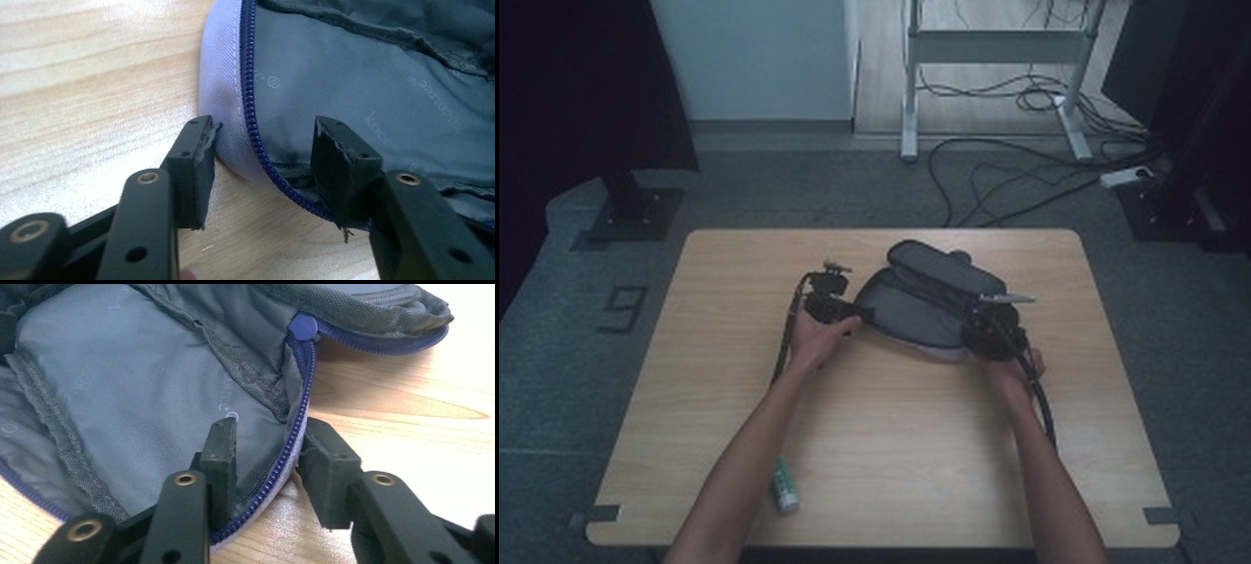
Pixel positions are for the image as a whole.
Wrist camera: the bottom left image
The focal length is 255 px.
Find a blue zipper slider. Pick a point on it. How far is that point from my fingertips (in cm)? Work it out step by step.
Where the fingertips would meet: at (266, 438), depth ≈ 11.2 cm
Blue zipper slider: at (303, 325), depth ≈ 10.7 cm
Forward = object depth - fingertip depth = 10.7 - 11.2 = -0.5 cm
Right of the fingertips ≈ 1.5 cm
Down from the fingertips ≈ -4.8 cm
Straight-line distance = √(forward² + right² + down²) = √((-0.5)² + 1.5² + (-4.8)²) = 5.1 cm
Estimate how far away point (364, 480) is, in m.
0.067
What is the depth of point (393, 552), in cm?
5.0
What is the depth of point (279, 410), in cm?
12.4
